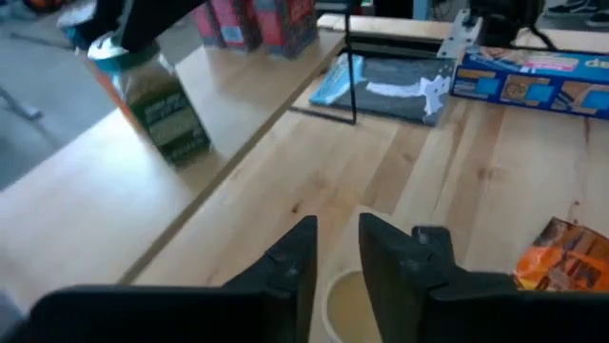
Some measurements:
Tell me the distance from the viewpoint to the tan-lidded jar at pixel x=347, y=305. Measure in cm. A rough figure will do.
21
Tell me the distance from the viewpoint to the spot at pixel x=51, y=72. Measure in cm. A rough figure will do.
289
Tell me the distance from the viewpoint to the spot at pixel x=583, y=164. Measure in cm. A rough figure will do.
38
Tell me the distance from the viewpoint to the spot at pixel x=161, y=92. Measure in cm. A rough figure will do.
23
